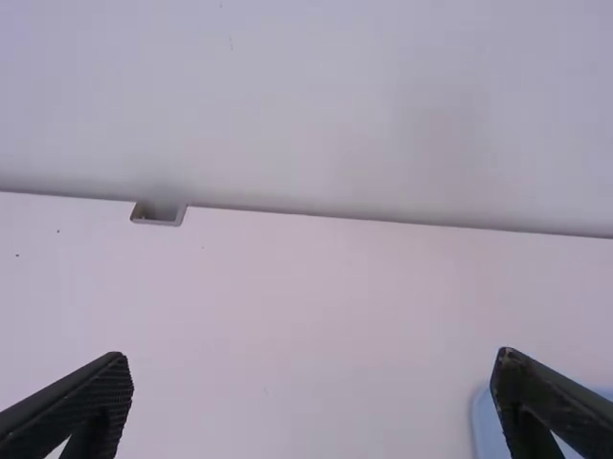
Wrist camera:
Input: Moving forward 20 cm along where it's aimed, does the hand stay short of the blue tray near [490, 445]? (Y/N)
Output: N
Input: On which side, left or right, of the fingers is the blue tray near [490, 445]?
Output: right
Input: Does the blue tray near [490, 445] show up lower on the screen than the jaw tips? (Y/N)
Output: Y
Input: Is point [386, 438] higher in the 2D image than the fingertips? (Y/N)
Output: N
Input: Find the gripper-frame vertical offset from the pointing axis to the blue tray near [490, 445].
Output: down: 22.9 cm
